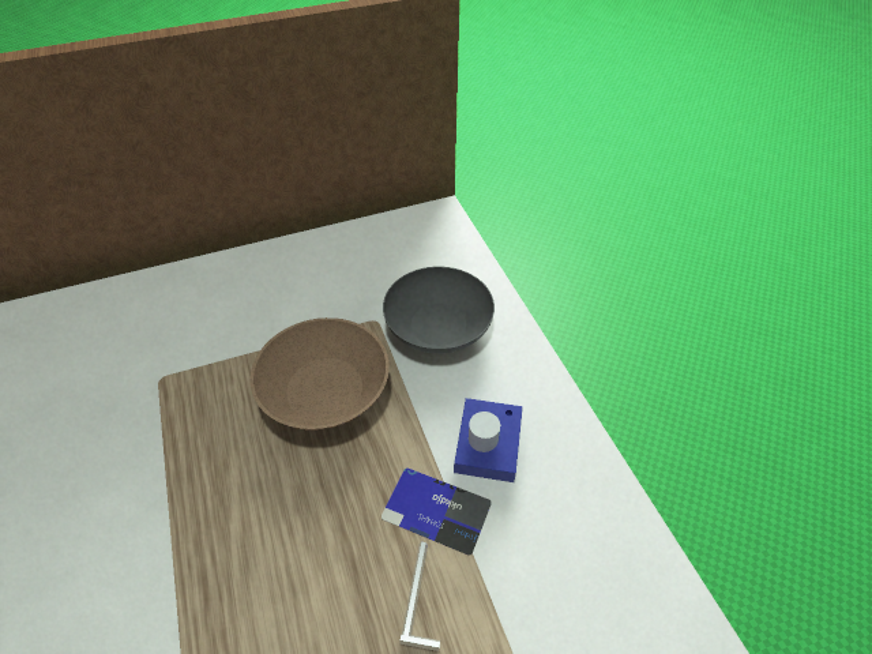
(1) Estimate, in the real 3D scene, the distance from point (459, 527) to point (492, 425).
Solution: Roughly 3.7 in.
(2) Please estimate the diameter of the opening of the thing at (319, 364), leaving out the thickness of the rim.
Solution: Roughly 5.0 in.
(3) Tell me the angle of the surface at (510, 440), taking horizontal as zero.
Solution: Roughly 0°.
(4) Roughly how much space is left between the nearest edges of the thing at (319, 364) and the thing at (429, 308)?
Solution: Roughly 0.8 in.
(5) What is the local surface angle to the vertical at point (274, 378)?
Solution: Roughly 43°.
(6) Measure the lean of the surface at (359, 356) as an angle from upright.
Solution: Roughly 44°.
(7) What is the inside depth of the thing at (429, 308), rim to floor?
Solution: Roughly 1.2 in.
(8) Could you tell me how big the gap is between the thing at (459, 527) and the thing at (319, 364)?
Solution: Roughly 2.6 in.
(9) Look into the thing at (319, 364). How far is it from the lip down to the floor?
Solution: Roughly 1.2 in.
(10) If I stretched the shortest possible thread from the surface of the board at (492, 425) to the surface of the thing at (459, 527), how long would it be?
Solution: Roughly 0.5 in.
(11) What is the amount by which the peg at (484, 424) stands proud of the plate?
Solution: Roughly 1.0 in.
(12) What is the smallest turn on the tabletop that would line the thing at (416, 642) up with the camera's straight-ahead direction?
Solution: Roughly 10°.
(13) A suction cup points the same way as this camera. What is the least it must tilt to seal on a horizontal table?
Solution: Roughly 41°.
